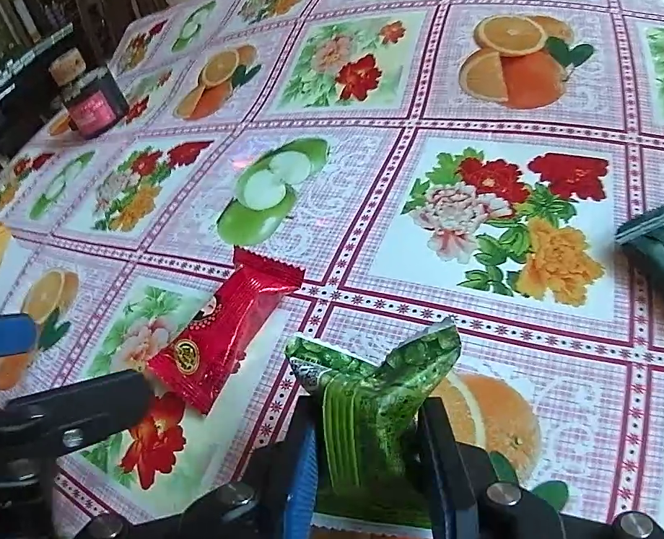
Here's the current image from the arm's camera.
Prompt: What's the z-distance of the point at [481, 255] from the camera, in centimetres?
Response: That's 17.0 cm.

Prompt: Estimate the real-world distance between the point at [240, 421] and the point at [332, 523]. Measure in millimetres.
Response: Best guess: 54 mm.

